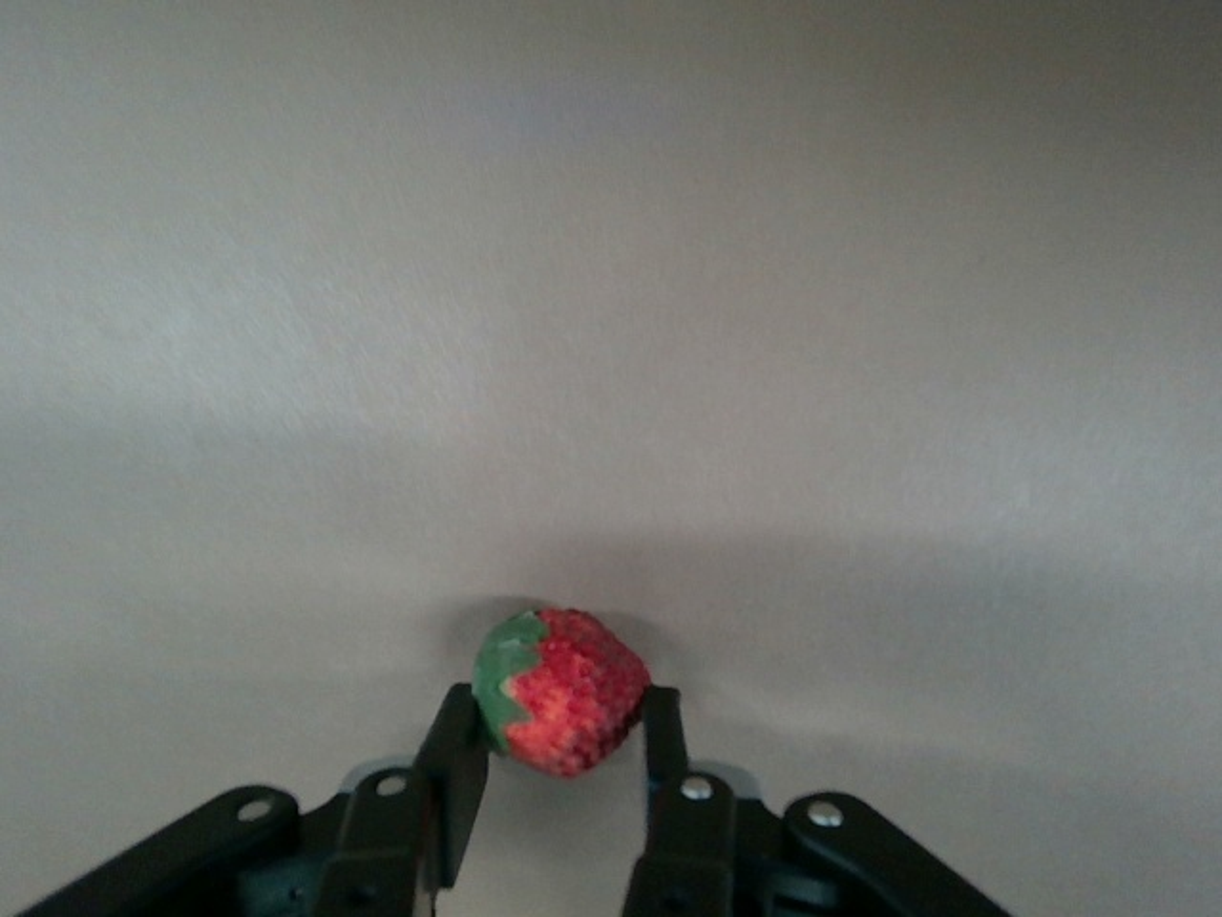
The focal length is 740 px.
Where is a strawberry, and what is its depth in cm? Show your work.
Position in the image: (566, 692)
Opposite edges: (489, 632), (616, 746)
Size in pixels = √((616 - 489)² + (746 - 632)²) = 171 px
Physical size ≈ 3.5 cm
Depth = focal length · physical size / size in pixels = 740 · 3.5 / 171 = 15.1 cm
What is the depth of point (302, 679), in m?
0.166
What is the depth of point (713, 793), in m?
0.115
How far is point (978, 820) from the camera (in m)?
0.167
